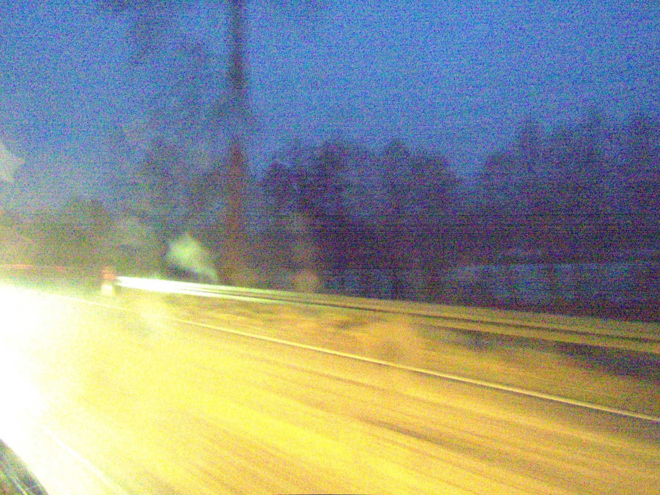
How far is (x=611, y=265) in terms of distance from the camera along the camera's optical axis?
33.9 meters

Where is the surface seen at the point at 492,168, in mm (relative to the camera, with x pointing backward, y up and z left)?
(-42594, 7874, -16714)

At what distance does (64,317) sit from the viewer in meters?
10.1

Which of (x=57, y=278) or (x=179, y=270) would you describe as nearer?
(x=57, y=278)

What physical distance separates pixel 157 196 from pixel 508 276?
43.3 metres

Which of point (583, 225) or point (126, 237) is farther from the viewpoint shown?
point (126, 237)

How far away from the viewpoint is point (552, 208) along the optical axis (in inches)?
1480

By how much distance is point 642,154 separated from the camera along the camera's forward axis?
37624 mm

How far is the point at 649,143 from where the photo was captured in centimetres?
3563

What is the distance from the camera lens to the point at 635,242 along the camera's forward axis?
1483 inches

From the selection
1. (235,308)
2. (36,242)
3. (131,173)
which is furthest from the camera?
(36,242)

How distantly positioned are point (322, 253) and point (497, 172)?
75.2 feet

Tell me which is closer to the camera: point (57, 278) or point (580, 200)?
point (57, 278)

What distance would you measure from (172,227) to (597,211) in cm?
4814

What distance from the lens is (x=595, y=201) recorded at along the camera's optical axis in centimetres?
3737

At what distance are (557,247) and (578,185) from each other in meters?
10.4

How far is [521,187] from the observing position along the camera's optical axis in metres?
40.2

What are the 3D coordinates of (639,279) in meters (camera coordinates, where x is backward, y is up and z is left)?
(-37.50, -2.83, -27.99)

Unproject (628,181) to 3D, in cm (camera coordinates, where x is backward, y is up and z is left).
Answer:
(-3552, 554, -2560)

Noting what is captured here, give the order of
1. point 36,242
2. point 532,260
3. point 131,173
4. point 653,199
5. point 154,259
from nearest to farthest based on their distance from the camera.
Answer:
point 653,199 → point 532,260 → point 154,259 → point 131,173 → point 36,242

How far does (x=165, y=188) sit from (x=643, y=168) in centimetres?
5208

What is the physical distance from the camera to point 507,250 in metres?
43.7

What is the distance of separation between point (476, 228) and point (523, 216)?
1756cm
